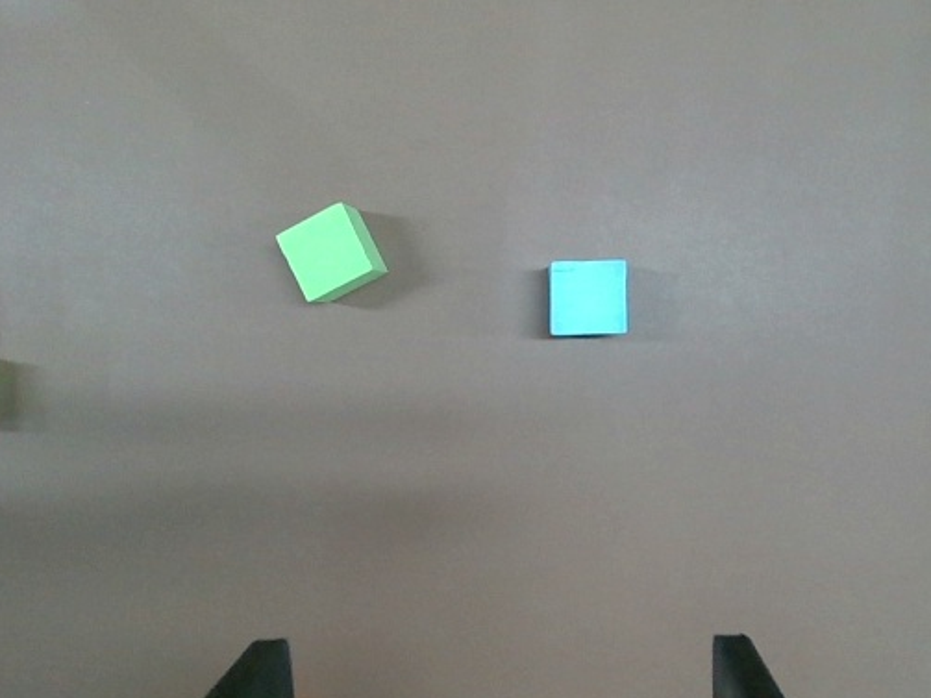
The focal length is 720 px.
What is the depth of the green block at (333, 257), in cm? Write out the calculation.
Actual span ≈ 6.7 cm
Edges: (312, 215), (350, 291)
Apparent span = √((350 − 312)² + (291 − 215)²) = 85 px
Distance from the camera = focal length × actual span / apparent span = 720 × 6.7 / 85 = 56.8 cm
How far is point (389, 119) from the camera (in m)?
0.620
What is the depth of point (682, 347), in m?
0.639
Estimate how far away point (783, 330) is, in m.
0.636
